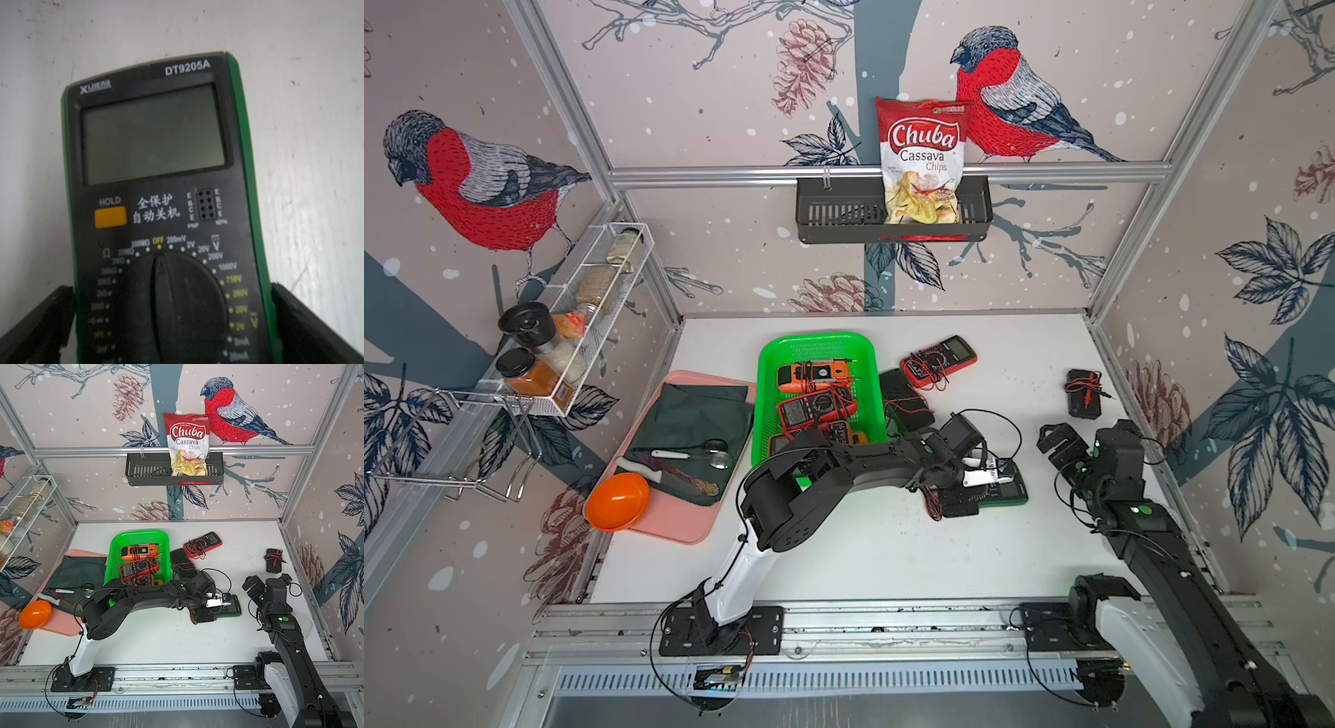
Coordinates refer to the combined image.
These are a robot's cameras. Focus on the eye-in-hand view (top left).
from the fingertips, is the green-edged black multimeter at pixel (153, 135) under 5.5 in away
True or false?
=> true
